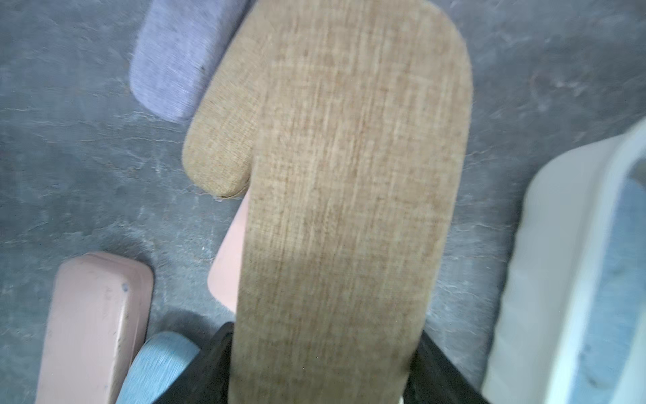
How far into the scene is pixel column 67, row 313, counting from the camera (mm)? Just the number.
187
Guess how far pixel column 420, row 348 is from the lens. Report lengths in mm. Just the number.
73
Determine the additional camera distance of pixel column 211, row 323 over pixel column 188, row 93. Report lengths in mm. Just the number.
37
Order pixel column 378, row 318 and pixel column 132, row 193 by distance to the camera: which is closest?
pixel column 378, row 318
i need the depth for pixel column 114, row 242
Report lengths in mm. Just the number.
214
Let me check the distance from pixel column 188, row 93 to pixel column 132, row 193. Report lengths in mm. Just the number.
111
